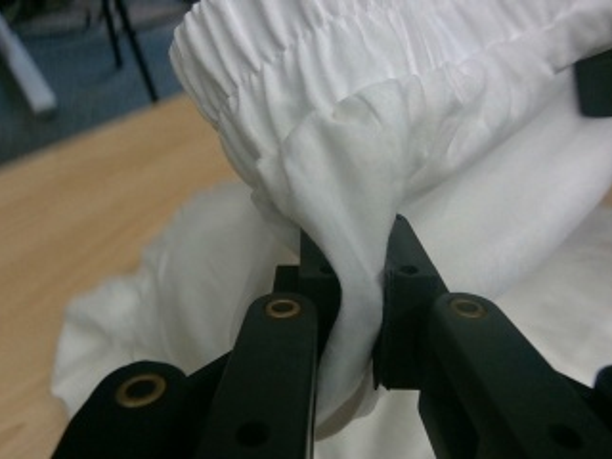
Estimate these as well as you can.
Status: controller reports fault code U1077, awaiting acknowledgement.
Query: Estimate the distance that separates point (x=88, y=291) and the white garment near (x=385, y=142).
Result: I get 232 millimeters.
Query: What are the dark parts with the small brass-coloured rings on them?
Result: They are the jaws and linkages of a gripper.
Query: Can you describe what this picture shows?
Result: A black gripper is pinching a piece of white fabric with a gathered, elastic-looking edge above a light wooden surface, with a blurry blue-grey floor in the background.
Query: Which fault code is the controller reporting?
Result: The controller is reporting fault code U1077.
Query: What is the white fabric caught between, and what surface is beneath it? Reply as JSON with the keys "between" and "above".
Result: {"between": "gripper jaws", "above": "wooden surface"}
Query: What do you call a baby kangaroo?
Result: A joey
Query: What's the z-distance of point (x=324, y=326) from the camera?
Result: 85 millimeters, roughly.
